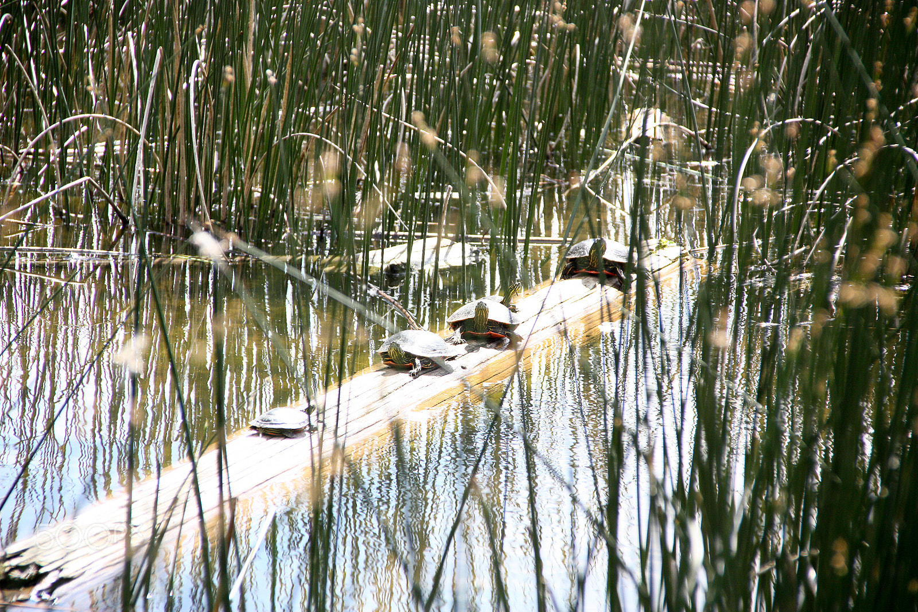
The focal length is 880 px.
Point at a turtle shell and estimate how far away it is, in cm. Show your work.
Location: (419, 344)
Opposite edges: (385, 340), (455, 348)
Apparent span = √((455 - 385)² + (348 - 340)²) = 70 px
Real span ≈ 14.0 cm
Distance = focal length × real span / apparent span = 880 × 14.0 / 70 = 176.0 cm
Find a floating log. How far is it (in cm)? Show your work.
Location: (415, 256)
Opposite edges: (325, 264), (479, 251)
Apparent span = √((479 - 325)² + (264 - 251)²) = 155 px
Real span ≈ 45.1 cm
Distance = focal length × real span / apparent span = 880 × 45.1 / 155 = 256.1 cm
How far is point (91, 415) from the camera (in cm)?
155.7
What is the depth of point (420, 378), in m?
1.762
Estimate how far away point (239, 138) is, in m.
2.496
